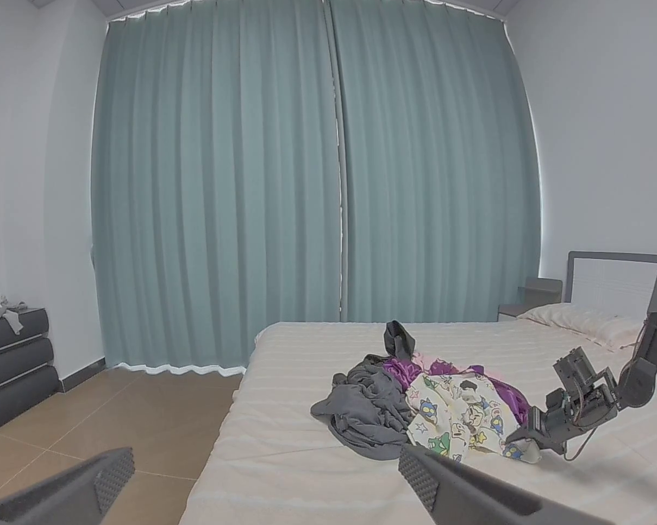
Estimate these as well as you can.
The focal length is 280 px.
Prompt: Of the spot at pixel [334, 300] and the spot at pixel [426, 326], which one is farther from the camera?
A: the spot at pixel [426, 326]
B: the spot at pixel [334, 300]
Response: B: the spot at pixel [334, 300]

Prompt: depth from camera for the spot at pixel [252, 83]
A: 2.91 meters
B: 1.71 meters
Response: B: 1.71 meters

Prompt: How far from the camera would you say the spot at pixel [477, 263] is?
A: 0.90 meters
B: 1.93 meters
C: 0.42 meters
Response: B: 1.93 meters

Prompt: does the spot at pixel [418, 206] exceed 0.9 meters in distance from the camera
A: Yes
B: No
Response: A: Yes

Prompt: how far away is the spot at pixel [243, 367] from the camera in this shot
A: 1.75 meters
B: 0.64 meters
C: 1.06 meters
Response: A: 1.75 meters

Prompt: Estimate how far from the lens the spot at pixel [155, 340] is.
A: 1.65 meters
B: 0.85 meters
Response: A: 1.65 meters

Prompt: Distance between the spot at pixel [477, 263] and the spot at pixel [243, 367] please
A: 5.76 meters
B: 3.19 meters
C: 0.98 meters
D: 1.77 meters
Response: D: 1.77 meters

